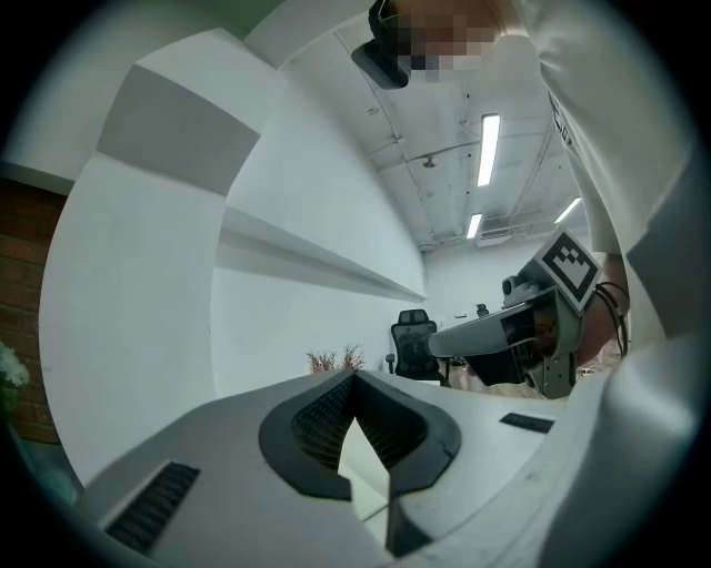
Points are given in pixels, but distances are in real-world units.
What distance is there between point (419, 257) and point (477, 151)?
2.70m

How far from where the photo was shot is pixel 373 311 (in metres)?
1.56

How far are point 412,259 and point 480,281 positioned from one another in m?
2.61

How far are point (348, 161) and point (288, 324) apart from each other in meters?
1.33

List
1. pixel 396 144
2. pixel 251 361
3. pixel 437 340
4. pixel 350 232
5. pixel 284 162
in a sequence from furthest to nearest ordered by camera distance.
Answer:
1. pixel 396 144
2. pixel 350 232
3. pixel 284 162
4. pixel 251 361
5. pixel 437 340

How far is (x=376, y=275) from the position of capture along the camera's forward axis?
4.705 ft

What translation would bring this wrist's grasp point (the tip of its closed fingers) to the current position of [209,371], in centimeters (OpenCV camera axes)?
(-33.9, 14.4, 17.4)

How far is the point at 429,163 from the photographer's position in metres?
1.67

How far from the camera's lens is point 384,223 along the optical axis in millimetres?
1820

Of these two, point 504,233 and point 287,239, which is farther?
point 504,233

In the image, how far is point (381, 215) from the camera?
5.734 ft

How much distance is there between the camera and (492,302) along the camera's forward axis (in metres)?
3.84

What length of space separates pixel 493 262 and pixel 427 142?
413.7cm

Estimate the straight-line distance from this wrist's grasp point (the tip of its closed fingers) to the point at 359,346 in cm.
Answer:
120.0

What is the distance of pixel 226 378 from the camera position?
43.5 centimetres

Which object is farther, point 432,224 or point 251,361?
point 432,224

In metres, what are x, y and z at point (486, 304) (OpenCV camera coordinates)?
(3.549, 0.563, 3.907)

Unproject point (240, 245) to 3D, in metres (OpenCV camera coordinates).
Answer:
(-0.440, -0.146, 0.562)

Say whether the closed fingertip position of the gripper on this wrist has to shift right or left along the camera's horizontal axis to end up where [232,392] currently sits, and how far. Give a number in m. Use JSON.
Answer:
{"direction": "left", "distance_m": 0.428}

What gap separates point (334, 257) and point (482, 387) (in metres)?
2.42

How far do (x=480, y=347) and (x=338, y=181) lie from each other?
3.869ft

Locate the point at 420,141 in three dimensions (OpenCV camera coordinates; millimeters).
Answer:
(771, -1703, 1576)

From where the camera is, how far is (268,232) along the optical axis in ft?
1.90

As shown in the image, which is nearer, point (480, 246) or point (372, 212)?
point (372, 212)

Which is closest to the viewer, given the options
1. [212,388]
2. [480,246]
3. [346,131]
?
[212,388]

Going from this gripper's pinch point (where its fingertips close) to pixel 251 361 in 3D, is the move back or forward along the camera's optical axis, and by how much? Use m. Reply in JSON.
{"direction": "forward", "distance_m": 0.423}

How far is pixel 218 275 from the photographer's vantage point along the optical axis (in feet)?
1.57
